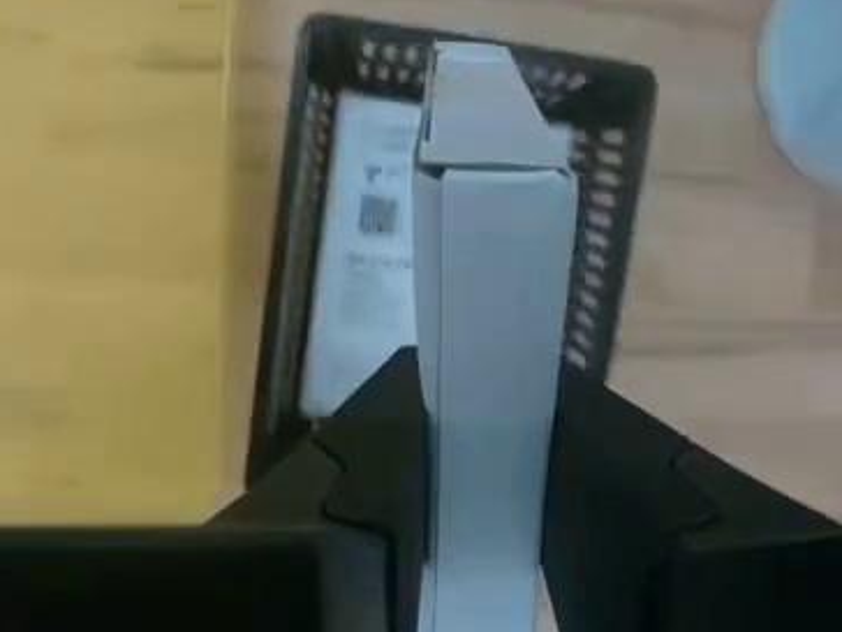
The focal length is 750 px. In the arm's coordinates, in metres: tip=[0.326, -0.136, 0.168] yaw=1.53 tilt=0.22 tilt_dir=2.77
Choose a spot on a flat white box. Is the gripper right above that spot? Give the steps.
Flat white box: pixel (482, 265)
Going straight down, the gripper lands at: (477, 372)
Offset right in the picture ≈ -0.005 m
Offset up in the picture ≈ 0.022 m
Picture right, in the arm's axes = (cos(yaw), sin(yaw)) = (cos(1.53), sin(1.53)) = (0.041, 0.999)
Picture up, in the arm's axes = (-sin(yaw), cos(yaw)) = (-0.999, 0.041)
Move = offset right × picture right + offset up × picture up = -0.005 × (0.041, 0.999) + 0.022 × (-0.999, 0.041) = (-0.022, -0.004) m
New position = tip + move = (0.326, -0.136) + (-0.022, -0.004) = (0.304, -0.140) m
Length of the move = √((-0.022)² + (-0.004)²) = 0.022 m
Lined up (within 0.02 m)? 0.022 ≥ 0.02, so no
